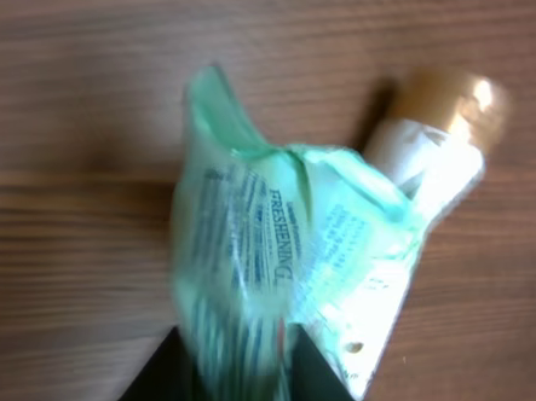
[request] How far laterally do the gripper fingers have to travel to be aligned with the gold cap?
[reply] Right 3.6 in.
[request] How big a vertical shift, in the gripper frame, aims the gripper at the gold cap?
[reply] Up 1.6 in.
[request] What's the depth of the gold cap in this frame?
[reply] 6.4 in.
